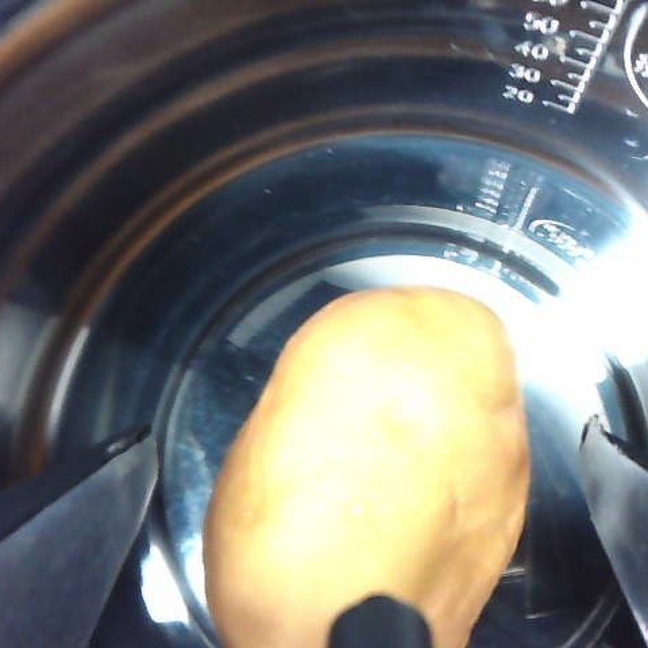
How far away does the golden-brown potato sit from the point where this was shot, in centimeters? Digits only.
10.0
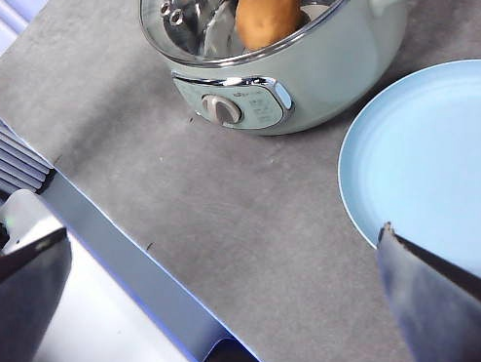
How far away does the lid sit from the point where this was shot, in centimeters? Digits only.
49.2
